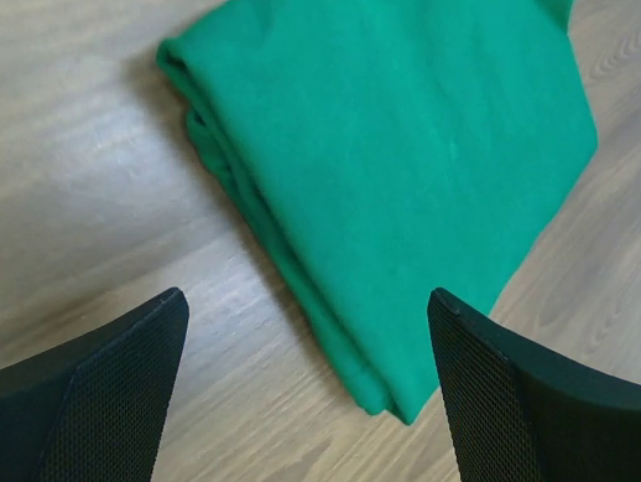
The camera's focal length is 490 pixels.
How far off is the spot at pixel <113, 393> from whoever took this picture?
9.9 cm
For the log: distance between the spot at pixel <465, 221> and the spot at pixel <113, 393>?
20.1 cm
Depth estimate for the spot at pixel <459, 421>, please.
11.8 cm
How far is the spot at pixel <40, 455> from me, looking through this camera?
7.5 cm
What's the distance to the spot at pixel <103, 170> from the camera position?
17.1 cm
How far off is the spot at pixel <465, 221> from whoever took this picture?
25.6 cm
